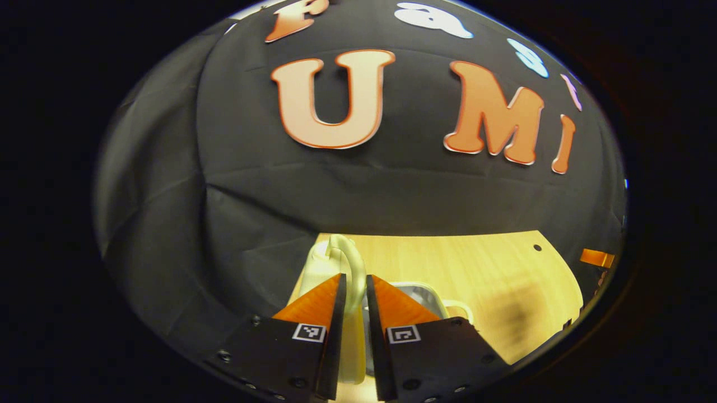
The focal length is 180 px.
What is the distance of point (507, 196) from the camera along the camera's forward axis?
54.3cm

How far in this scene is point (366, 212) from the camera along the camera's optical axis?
63.6 cm

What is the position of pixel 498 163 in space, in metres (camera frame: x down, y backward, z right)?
(-0.154, -0.443, 0.468)

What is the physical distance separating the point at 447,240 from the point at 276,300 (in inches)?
35.90

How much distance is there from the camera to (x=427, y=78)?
1.035 ft

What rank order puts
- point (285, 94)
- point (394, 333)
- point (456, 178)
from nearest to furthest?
point (394, 333) < point (285, 94) < point (456, 178)

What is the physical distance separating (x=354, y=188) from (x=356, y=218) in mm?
142

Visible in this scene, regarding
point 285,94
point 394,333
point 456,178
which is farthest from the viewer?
point 456,178

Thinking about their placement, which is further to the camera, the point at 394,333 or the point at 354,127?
the point at 354,127

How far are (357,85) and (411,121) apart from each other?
177 millimetres

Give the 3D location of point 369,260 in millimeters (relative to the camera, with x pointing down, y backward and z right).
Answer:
(249, -664, 49)

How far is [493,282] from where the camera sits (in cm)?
47.7

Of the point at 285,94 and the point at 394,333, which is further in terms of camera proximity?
the point at 285,94

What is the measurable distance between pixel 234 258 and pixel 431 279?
0.827 metres

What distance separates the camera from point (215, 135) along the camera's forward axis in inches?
16.33

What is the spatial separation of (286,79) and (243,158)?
1.009 ft

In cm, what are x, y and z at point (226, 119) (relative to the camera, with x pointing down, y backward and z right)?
(-30.3, -39.1, -41.3)

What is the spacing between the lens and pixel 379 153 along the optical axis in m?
0.482

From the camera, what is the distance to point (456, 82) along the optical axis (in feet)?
0.984

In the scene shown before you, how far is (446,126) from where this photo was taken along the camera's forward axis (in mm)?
403

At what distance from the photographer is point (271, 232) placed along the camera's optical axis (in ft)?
2.225

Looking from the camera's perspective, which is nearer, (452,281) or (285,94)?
(285,94)

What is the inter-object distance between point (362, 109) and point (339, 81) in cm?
10.6
